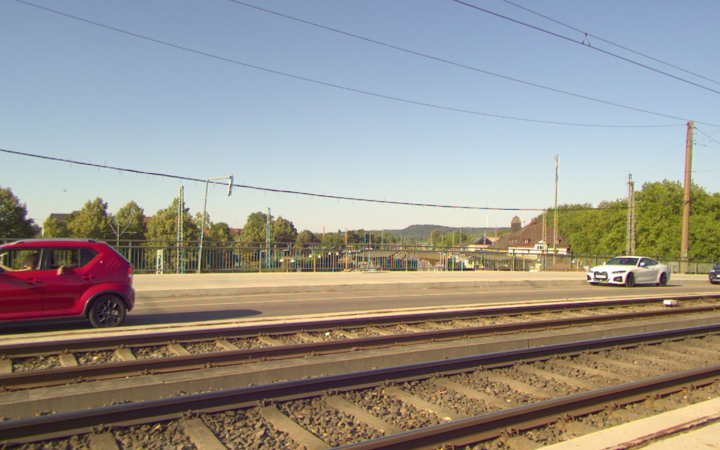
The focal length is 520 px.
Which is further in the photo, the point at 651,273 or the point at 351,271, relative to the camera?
the point at 651,273

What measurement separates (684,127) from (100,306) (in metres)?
45.6

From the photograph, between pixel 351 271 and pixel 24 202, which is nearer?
pixel 351 271

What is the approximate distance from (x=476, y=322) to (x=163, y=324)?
537 centimetres

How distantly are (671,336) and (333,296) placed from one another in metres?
8.18

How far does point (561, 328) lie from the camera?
7.98 meters

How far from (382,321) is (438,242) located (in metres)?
18.3

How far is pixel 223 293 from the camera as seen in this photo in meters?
14.7

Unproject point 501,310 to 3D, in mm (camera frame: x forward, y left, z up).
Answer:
(10725, -2827, -1671)

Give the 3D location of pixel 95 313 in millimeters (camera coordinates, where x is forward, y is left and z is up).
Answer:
(8644, 4567, -1478)

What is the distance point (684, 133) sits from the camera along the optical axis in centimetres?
4244

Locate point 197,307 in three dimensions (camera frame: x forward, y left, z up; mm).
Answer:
(11575, 3717, -1794)

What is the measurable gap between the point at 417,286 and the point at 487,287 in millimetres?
2594

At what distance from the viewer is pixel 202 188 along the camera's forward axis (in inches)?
773

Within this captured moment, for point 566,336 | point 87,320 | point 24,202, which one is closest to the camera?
point 566,336

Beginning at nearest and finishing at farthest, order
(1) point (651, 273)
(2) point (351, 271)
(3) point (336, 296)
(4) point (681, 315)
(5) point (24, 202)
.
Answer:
(4) point (681, 315) → (3) point (336, 296) → (2) point (351, 271) → (1) point (651, 273) → (5) point (24, 202)

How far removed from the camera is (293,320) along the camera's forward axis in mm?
8190

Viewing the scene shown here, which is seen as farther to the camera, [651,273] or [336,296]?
[651,273]

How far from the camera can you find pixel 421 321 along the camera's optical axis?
9.31m

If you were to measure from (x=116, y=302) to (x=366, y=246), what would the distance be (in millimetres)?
16195

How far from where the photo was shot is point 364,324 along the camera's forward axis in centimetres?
878

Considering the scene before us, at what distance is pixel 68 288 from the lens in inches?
332

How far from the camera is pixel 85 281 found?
8.55 metres
